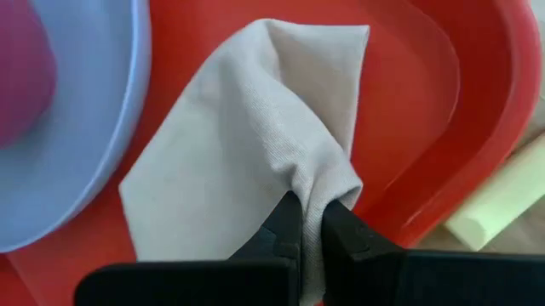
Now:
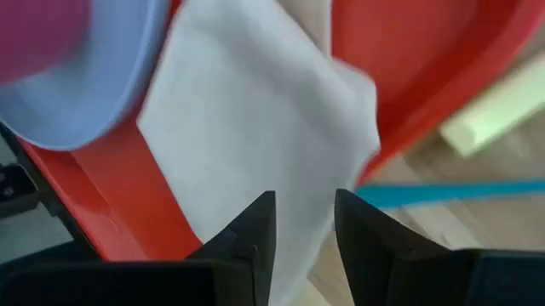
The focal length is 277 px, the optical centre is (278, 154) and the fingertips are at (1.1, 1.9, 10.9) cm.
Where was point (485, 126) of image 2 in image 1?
[491, 219]
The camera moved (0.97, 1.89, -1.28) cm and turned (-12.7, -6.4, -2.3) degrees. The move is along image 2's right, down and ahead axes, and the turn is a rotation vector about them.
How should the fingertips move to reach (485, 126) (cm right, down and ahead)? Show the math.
Same point in image 1: (491, 219)
Lens distortion: small
Corrected for the turn = (491, 219) rotated by (12.7, 6.4, 2.3) degrees = (535, 169)
Disparity in x = 535 - 485 = 50 px
Pixels from centre = 535 - 278 = 257 px
Depth = (focal length × move right - pixels from centre × move ahead) / disparity = (277 × 0.97 - 257 × (-1.28)) / 50 = (268.69 - (-328.96)) / 50 = 597.65 / 50 = 12.0 cm
Right of the camera ≈ 9.1 cm
Down from the camera ≈ -1.3 cm
From the fingertips = (right, down, depth) - fingertips = (9.1, -1.3, 12.0) - (1.1, 1.9, 10.9) = (8.0, -3.2, 1.1) cm
Would the fingertips close on that exact spot? no
